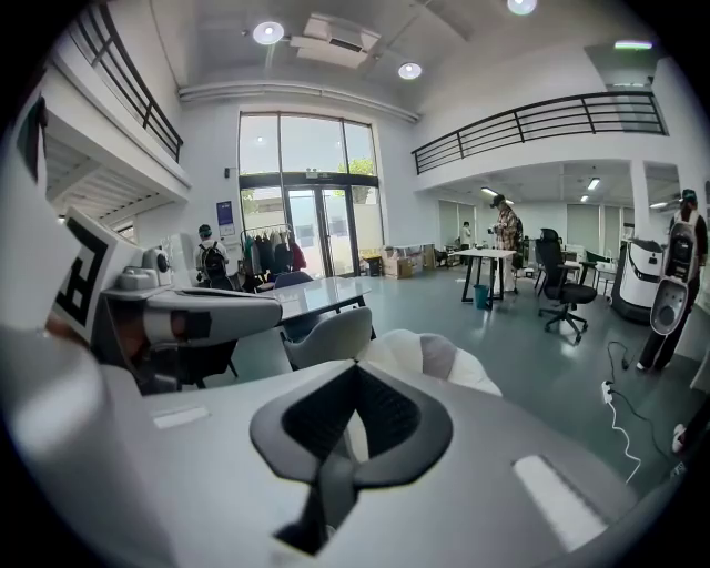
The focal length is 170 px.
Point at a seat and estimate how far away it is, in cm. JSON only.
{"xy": [341, 336], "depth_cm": 63.1}
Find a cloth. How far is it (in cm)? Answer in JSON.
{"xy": [506, 227], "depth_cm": 186.9}
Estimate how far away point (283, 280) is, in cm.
133.8
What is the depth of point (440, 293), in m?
2.573
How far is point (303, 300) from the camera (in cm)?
94.6
